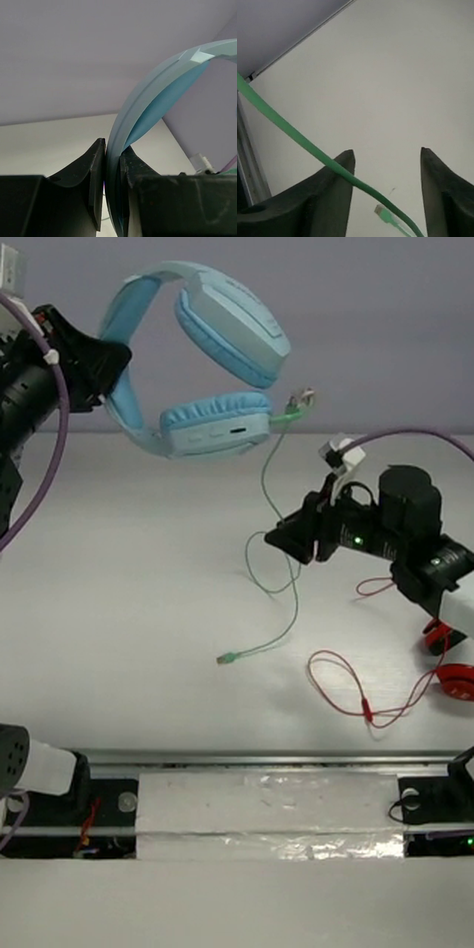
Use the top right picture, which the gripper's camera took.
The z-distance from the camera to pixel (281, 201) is 86 mm.
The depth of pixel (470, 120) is 402 mm.
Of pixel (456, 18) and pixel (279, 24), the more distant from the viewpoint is pixel (279, 24).
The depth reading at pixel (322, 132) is 524 mm.
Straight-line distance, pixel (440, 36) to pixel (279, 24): 394 mm.
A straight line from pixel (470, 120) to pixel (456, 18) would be 215 mm long.
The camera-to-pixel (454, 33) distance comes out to 487 mm.
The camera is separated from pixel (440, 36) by 498 mm.
